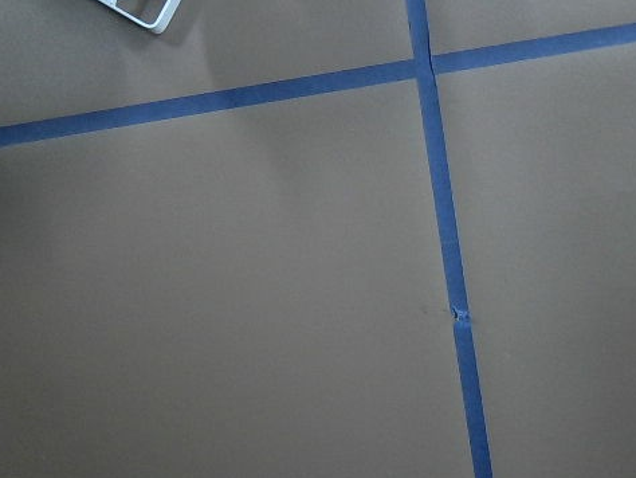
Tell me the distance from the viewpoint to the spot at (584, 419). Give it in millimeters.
About 349 millimeters.
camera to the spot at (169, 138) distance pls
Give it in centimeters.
It's roughly 33.4 centimeters from the lens.
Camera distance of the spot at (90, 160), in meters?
The camera is 0.335 meters from the spot at (90, 160).
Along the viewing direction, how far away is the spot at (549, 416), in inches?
It's roughly 13.8 inches from the lens.
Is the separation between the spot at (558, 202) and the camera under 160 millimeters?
no
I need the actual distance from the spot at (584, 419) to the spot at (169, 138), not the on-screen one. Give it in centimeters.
I'd say 27.7 centimeters.
